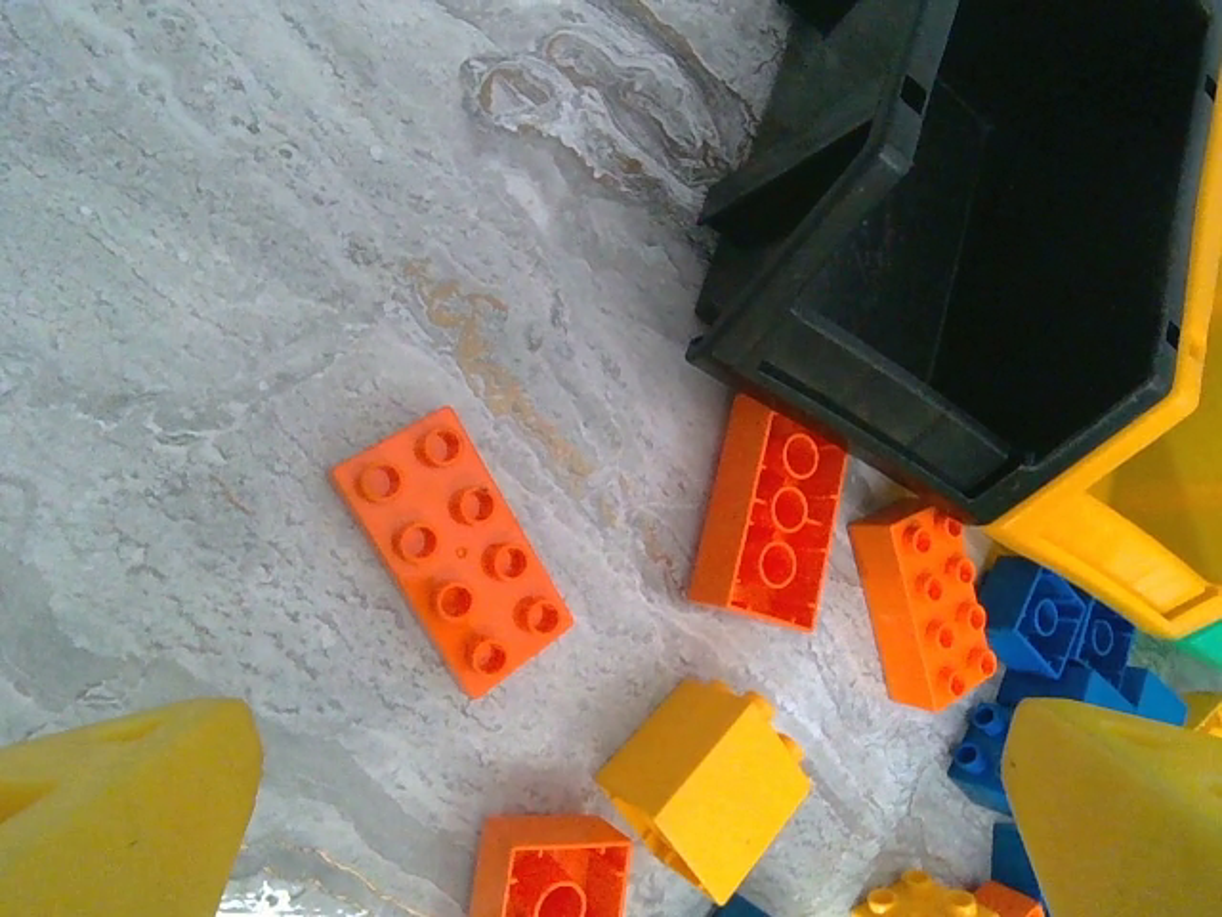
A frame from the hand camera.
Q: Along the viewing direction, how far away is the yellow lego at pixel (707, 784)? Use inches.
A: 7.1 in.
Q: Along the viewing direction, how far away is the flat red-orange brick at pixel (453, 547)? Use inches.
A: 7.0 in.
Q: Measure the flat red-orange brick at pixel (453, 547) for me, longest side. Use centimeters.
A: 6.3 cm.
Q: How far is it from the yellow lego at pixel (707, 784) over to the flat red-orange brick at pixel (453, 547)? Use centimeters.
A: 8.4 cm.
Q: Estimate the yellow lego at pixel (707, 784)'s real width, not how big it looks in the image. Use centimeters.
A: 4.3 cm.
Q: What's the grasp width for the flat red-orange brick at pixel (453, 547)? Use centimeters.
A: 3.1 cm.
